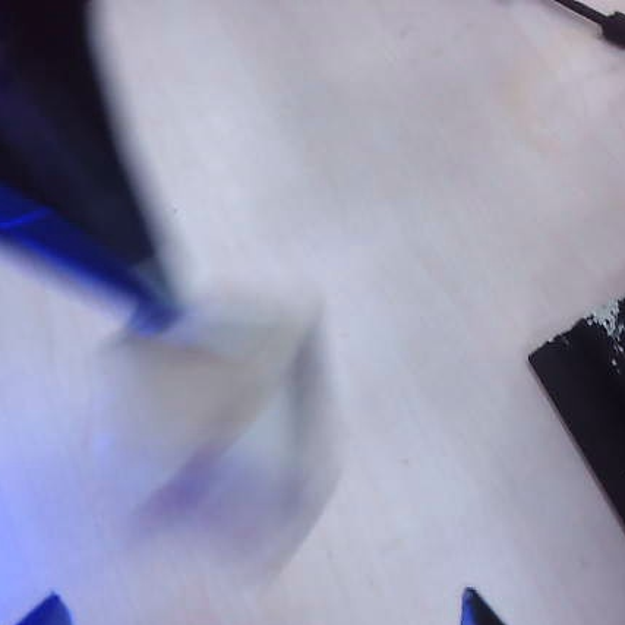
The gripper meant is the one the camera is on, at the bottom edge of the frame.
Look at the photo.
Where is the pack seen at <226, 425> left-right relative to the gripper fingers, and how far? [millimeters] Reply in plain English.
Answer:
To line the gripper up with the pack seen at <226, 425>, it needs to move 50 millimeters left.
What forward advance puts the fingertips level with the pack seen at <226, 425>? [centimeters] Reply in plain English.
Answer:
The pack seen at <226, 425> lies ahead of the gripper tips, along the gripper axis, by 20.2 centimeters.
